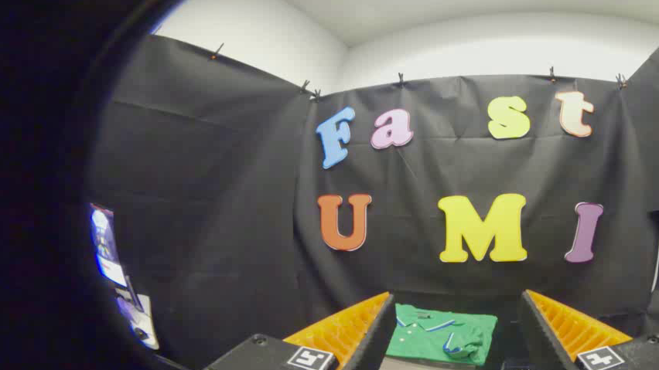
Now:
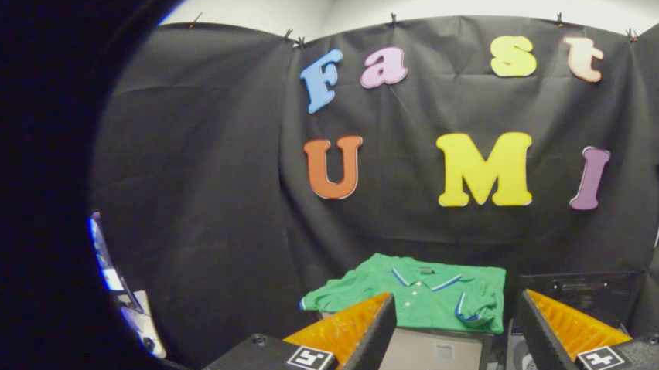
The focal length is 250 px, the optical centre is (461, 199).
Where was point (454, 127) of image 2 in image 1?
[454, 189]
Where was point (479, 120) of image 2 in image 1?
[477, 182]
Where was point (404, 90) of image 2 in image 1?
[410, 153]
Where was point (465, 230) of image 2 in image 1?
[464, 284]
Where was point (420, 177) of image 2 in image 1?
[423, 235]
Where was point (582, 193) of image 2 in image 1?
[576, 247]
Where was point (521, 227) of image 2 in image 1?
[517, 281]
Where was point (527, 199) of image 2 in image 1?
[523, 255]
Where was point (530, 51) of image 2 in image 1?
[524, 111]
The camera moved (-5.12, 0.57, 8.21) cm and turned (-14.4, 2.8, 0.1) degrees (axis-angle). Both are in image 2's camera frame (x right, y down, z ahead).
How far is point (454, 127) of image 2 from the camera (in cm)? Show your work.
Same point in image 1: (454, 189)
Lens distortion: too large to triangulate
Depth by eye ≈ 93.7 cm
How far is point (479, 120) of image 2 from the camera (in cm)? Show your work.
Same point in image 1: (477, 182)
Lens distortion: too large to triangulate
Depth by eye ≈ 92.5 cm
